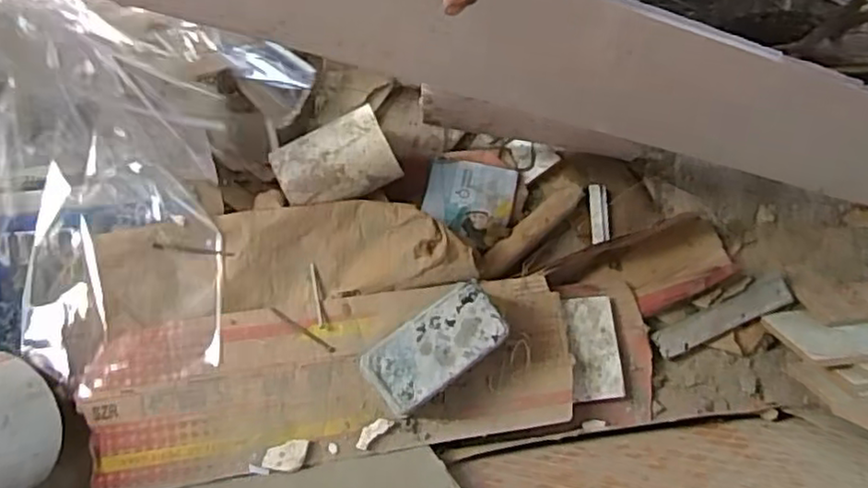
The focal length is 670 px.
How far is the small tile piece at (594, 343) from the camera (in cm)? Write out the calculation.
Endpoints: (587, 296), (600, 401)
Real size ~ 11.3 cm
Size in the image = sqrt((600 - 587)**2 + (401 - 296)**2) = 106 px
Depth = focal length * real size / size in the image = 670 * 11.3 / 106 = 71.4 cm
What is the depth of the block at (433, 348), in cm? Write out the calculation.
Endpoints: (376, 390), (494, 304)
Real size ~ 14.1 cm
Size in the image = sqrt((494 - 376)**2 + (390 - 304)**2) = 146 px
Depth = focal length * real size / size in the image = 670 * 14.1 / 146 = 64.7 cm
